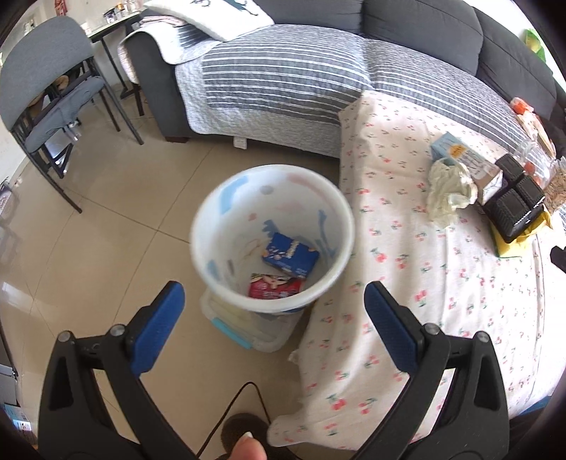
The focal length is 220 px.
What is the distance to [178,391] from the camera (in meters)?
0.38

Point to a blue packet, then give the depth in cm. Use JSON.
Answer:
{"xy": [289, 254], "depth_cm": 38.2}

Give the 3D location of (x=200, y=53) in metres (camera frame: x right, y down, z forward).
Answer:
(-0.204, -0.469, 0.445)

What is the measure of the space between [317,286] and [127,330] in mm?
168

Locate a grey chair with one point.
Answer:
[52, 103]

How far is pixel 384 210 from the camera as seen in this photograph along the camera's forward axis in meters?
0.23

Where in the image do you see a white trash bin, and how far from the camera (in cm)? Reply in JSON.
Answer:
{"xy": [212, 226], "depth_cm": 27.7}

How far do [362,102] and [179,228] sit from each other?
0.57 metres

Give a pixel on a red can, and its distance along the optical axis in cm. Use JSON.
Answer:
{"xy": [273, 285], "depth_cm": 33.0}

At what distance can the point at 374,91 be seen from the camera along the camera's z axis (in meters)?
0.37

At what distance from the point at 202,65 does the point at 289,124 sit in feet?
1.00

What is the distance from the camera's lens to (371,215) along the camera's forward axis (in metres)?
0.23

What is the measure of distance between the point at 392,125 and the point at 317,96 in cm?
21.7

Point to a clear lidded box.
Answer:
[255, 333]

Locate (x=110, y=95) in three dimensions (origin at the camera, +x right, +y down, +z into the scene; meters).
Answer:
(-0.717, -0.559, 0.626)

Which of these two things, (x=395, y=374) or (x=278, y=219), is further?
(x=278, y=219)

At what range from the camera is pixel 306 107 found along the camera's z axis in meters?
0.48

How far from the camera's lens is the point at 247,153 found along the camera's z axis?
0.74 meters

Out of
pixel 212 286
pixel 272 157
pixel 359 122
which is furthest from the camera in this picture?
pixel 272 157

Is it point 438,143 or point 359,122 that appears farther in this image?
point 359,122

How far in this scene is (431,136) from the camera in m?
0.29

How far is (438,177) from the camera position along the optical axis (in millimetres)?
209
